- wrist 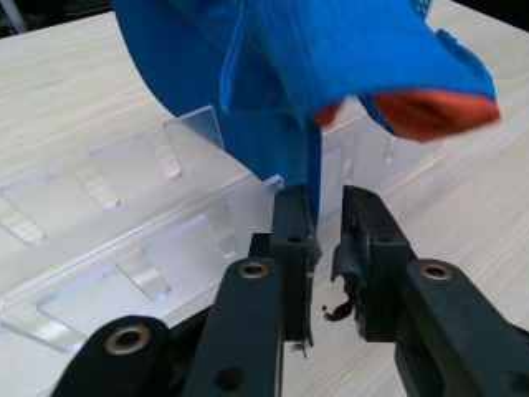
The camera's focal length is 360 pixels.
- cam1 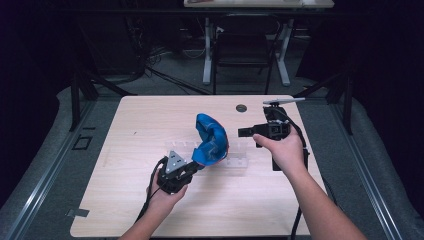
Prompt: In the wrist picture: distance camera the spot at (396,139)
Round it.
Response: 0.22 m

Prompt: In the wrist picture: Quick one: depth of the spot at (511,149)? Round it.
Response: 0.27 m

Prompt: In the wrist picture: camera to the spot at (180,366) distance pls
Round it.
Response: 0.06 m

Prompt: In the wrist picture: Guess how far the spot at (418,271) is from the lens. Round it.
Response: 0.07 m

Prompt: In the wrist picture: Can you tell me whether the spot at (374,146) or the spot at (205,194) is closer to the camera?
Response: the spot at (374,146)

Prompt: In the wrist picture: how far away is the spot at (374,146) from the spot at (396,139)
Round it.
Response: 0.02 m

